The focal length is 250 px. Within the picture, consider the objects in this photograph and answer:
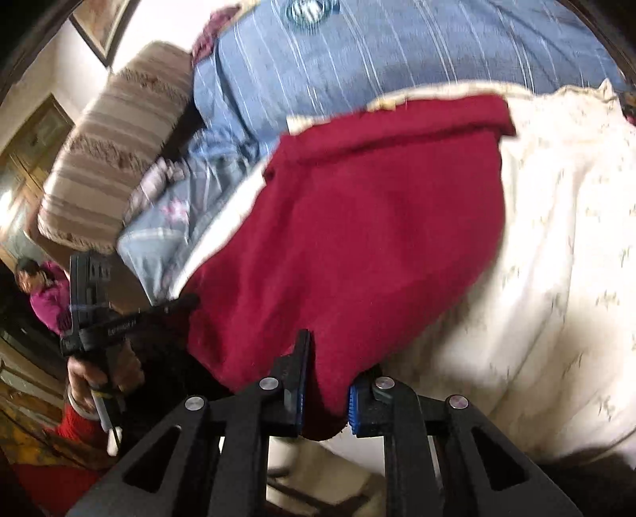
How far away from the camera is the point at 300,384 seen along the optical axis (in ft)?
0.262

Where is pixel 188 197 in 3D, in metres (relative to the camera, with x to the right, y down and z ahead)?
(-0.351, -0.194, 0.556)

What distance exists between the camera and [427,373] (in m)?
0.143

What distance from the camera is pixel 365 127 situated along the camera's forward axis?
0.318 m

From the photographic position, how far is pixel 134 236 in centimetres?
49.6

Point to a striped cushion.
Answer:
(111,159)

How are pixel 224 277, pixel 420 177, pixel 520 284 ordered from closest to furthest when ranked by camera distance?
1. pixel 520 284
2. pixel 420 177
3. pixel 224 277

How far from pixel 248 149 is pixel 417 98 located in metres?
0.495

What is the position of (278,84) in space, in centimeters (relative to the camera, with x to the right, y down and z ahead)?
(-10.9, -46.9, 47.7)

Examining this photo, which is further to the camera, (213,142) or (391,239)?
(213,142)

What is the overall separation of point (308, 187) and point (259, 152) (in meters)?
0.445

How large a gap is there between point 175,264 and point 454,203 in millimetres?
537

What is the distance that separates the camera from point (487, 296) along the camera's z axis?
14.2 cm

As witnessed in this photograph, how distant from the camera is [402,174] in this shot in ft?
0.765

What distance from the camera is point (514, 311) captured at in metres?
0.121

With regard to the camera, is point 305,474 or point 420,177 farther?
point 305,474

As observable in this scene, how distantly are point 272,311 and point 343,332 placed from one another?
0.122 meters

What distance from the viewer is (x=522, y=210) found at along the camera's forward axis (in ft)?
0.476
